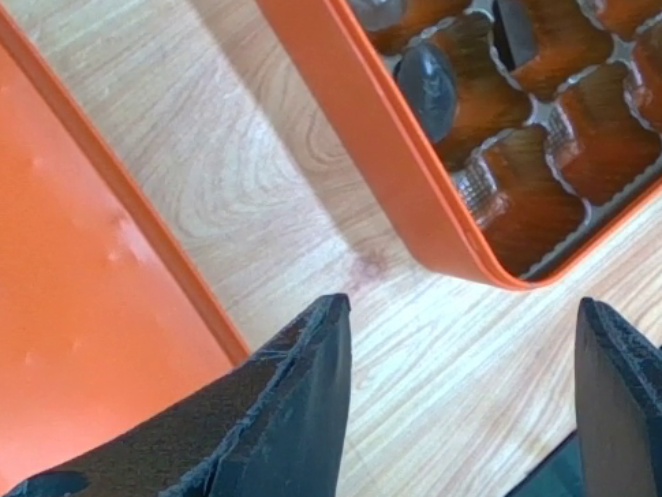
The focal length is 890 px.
For the point at (7, 212) and the point at (601, 441), which is farther from the camera? Use a full sentence.

Measured from the camera, the farther of the point at (7, 212) and the point at (601, 441) is the point at (7, 212).

depth of the point at (229, 309)
Measure in inches. Use a full sentence.

The distance between the lens and the point at (229, 309) is 12.4 inches.

Can you tell me whether the point at (467, 7) or the point at (635, 251) is closer to the camera? Use a full sentence.

When the point at (467, 7) and the point at (635, 251) are compared by distance to the camera, the closer is the point at (467, 7).

Please tell me the depth of the point at (528, 103) as seen from the camera. Measure in inches. Use a full sentence.

The estimated depth of the point at (528, 103) from the camera is 11.6 inches.

Say the depth of the point at (516, 490). Measure in inches. Use a full sentence.

The z-distance from the camera to the point at (516, 490) is 14.4 inches.

How distant is the point at (528, 103) from the point at (601, 441)? Measure in inches. Use a full sentence.

From the point at (601, 441) to the point at (528, 103) it is 7.9 inches.

